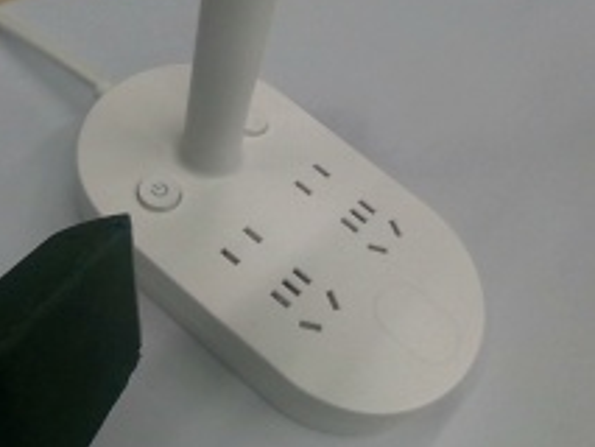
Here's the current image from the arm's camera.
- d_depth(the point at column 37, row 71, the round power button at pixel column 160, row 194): 5.6 centimeters
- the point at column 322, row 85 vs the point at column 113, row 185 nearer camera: the point at column 113, row 185
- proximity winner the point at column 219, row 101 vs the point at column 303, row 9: the point at column 219, row 101
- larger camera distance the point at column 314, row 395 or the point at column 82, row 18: the point at column 82, row 18
